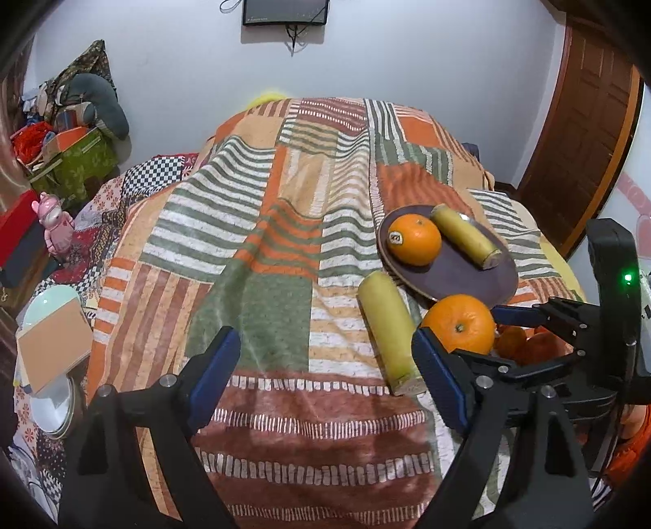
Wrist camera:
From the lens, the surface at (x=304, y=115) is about 49 cm away.
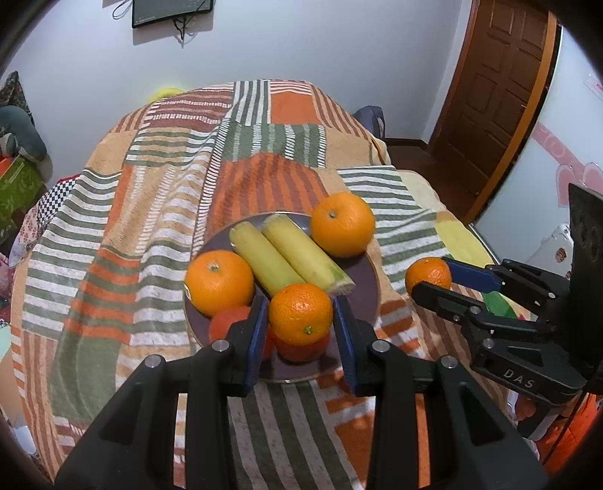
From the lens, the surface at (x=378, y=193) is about 35 cm away.
